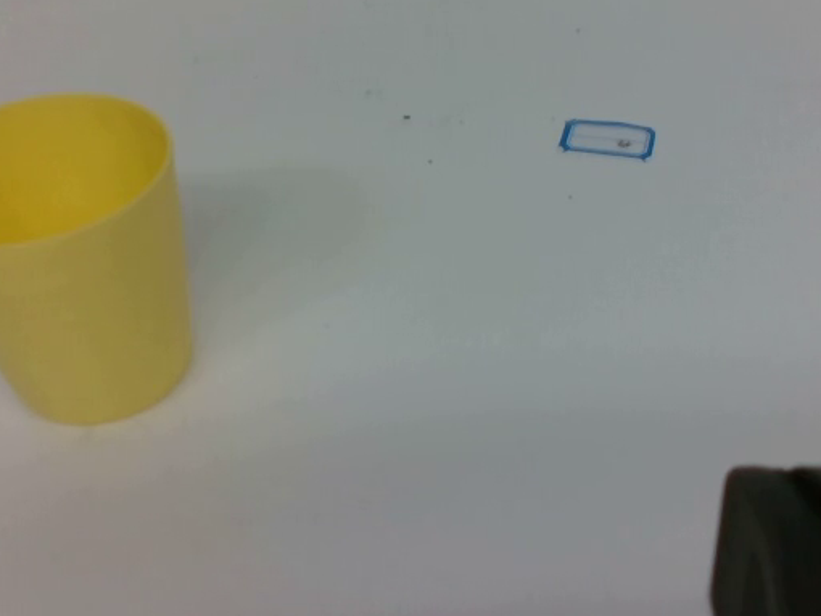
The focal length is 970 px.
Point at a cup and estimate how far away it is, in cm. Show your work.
Location: (41, 211)
Edges: (23, 100), (65, 422)
Apparent size = sqrt((65 - 23)**2 + (422 - 100)**2) = 325 px
Actual size ~ 10.6 cm
Distance = focal length * actual size / apparent size = 970 * 10.6 / 325 = 31.6 cm
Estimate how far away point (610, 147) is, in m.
0.42
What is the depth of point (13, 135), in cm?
31.9
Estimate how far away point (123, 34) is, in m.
0.52
